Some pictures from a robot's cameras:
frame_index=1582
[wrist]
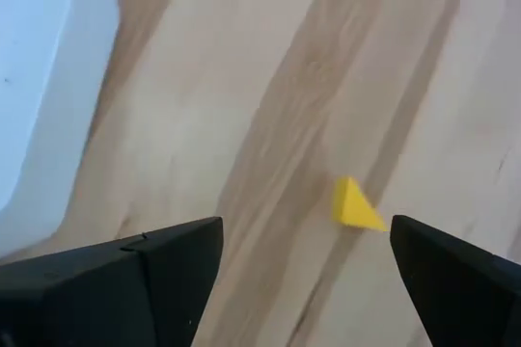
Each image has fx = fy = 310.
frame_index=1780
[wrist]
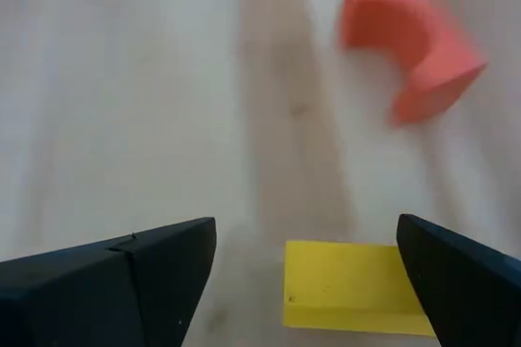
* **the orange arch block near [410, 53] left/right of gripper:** Right
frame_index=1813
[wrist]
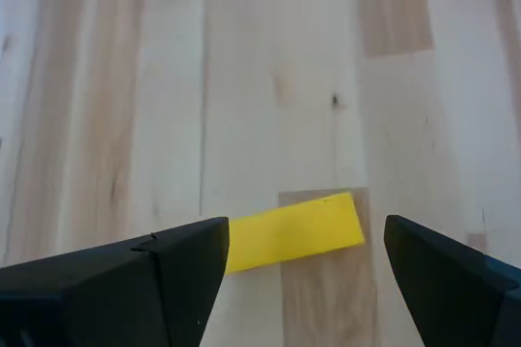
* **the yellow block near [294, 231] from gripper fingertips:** 5 cm
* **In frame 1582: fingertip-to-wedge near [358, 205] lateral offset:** Right by 4 cm
